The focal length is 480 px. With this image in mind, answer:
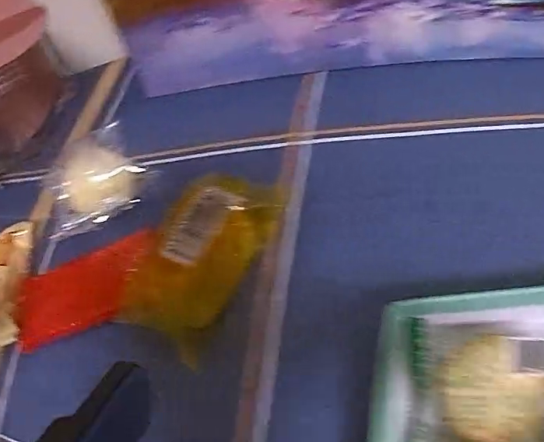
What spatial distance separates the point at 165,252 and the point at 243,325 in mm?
58

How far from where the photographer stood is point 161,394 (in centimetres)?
25.2

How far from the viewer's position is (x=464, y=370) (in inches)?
7.14

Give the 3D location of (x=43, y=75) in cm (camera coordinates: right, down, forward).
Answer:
(-23.6, -14.4, 43.2)

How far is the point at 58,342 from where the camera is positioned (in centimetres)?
29.9

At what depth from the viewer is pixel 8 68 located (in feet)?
1.116

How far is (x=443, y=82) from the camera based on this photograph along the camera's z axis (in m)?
0.305

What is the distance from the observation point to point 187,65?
37.7 centimetres

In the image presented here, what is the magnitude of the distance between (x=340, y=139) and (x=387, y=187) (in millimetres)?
52

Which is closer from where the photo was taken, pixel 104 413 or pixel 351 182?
pixel 104 413

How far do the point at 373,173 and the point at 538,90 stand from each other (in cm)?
12.8

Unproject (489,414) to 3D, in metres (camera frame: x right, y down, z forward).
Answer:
(0.086, 0.079, 0.167)

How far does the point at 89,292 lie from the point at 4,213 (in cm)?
18.1

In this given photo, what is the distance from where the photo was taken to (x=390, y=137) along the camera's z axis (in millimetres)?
293

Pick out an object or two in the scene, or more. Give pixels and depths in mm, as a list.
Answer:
- red packet (77, 301): 299 mm
- yellow packet (205, 270): 244 mm
- bun (96, 177): 316 mm
- teal-rimmed white box (392, 324): 198 mm

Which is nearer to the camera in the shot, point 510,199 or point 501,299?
point 501,299

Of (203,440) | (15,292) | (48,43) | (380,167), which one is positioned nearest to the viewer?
(203,440)

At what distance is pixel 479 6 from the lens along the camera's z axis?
276mm
